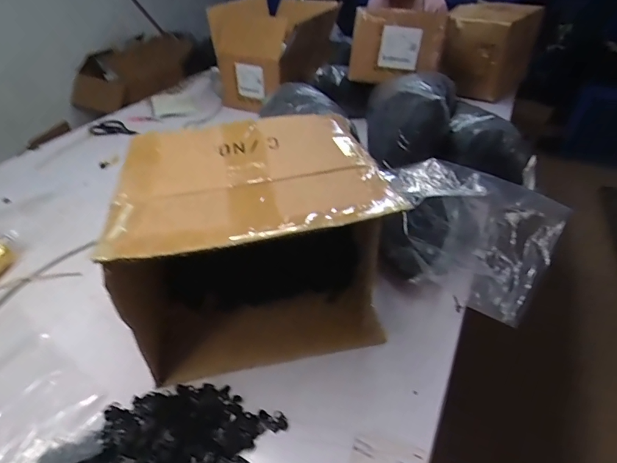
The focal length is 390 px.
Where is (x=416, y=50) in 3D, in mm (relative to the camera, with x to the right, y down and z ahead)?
(291, -488, 1044)

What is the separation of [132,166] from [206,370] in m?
0.34

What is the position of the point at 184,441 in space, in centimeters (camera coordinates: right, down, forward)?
(-14.9, 25.2, 46.3)

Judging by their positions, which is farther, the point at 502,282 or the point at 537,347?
the point at 537,347

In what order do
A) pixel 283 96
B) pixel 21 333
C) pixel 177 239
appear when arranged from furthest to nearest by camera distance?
pixel 283 96
pixel 21 333
pixel 177 239

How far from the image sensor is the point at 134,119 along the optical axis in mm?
1265

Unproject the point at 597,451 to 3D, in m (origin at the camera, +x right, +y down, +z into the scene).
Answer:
(1.114, 0.850, 1.491)

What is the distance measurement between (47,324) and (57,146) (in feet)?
2.35

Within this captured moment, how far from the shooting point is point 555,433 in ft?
4.97

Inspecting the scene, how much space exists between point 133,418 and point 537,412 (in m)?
1.62

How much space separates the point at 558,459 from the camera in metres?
1.47

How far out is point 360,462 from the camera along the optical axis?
1.506ft

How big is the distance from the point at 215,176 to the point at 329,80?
754mm

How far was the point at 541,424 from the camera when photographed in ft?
5.00

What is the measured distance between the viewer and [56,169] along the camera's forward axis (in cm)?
102.3

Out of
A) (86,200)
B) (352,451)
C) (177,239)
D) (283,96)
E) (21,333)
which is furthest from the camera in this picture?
(283,96)

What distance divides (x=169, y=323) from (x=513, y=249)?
59.1 cm

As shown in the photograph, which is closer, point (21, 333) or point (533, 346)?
point (21, 333)

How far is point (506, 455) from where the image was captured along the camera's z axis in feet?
4.83

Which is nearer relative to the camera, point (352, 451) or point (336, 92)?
point (352, 451)

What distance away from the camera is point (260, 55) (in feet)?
3.77

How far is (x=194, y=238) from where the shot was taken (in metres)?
0.41

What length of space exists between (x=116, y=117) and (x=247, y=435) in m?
1.16
